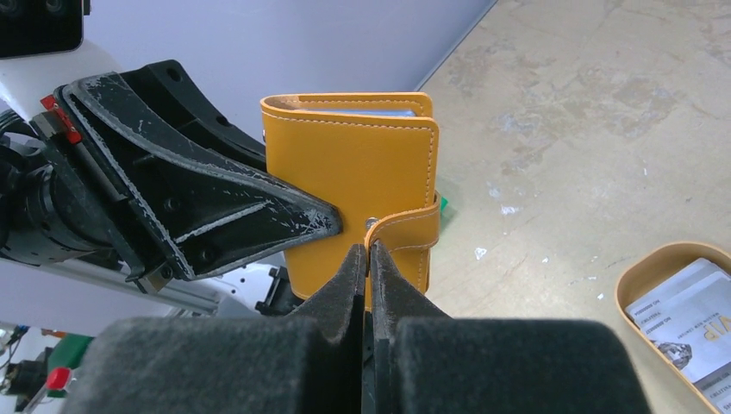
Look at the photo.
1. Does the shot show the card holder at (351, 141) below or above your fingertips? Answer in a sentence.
In the shot, the card holder at (351, 141) is above the fingertips.
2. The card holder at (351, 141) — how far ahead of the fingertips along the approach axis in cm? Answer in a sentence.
To be level with the card holder at (351, 141), the gripper must still advance 3.6 cm.
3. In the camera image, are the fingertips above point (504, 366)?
Yes.
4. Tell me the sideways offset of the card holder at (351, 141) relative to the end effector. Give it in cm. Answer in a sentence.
With respect to the gripper tips, the lateral displacement of the card holder at (351, 141) is 0.7 cm left.
